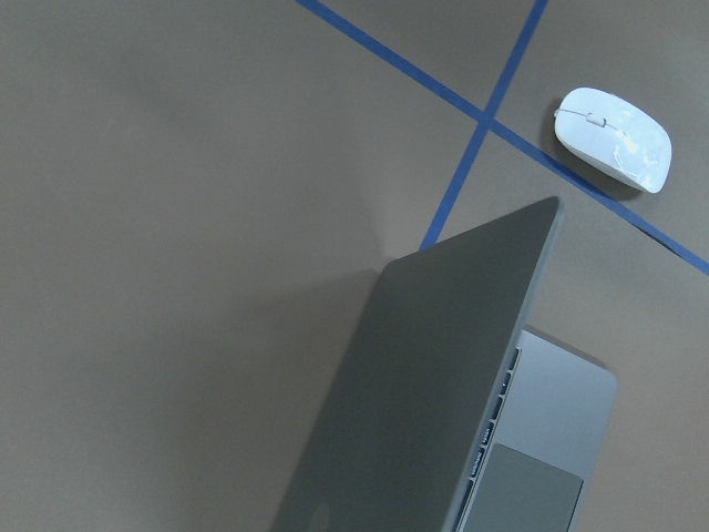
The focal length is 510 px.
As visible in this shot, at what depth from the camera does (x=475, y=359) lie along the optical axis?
0.593 feet

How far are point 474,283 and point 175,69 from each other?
24.8 centimetres

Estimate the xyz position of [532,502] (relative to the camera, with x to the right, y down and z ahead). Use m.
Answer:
(0.130, 0.171, 0.374)

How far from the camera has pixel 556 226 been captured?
0.173 m

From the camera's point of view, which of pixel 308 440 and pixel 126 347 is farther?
pixel 308 440

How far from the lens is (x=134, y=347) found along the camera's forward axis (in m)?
0.315

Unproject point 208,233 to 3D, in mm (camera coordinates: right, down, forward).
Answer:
(-94, -23, 333)

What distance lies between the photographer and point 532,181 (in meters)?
0.406

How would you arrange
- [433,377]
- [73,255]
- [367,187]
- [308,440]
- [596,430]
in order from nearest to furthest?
[433,377] → [73,255] → [308,440] → [367,187] → [596,430]

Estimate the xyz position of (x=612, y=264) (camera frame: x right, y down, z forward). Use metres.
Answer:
(0.211, -0.003, 0.421)

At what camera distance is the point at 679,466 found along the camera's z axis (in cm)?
42.5

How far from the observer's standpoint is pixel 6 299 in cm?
29.9

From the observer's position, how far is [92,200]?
31.5cm

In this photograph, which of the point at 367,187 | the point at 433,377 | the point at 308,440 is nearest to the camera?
the point at 433,377

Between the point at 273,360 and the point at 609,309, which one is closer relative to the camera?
the point at 273,360

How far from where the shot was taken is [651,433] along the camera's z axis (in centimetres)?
41.9

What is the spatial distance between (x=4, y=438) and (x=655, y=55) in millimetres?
568

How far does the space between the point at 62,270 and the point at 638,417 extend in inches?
17.17

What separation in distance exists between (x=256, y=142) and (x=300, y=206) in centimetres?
5.2

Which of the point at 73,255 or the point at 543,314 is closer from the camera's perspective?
the point at 73,255

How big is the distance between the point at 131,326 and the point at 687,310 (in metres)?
0.441

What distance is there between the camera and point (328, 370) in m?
0.348

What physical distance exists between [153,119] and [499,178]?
25.2cm
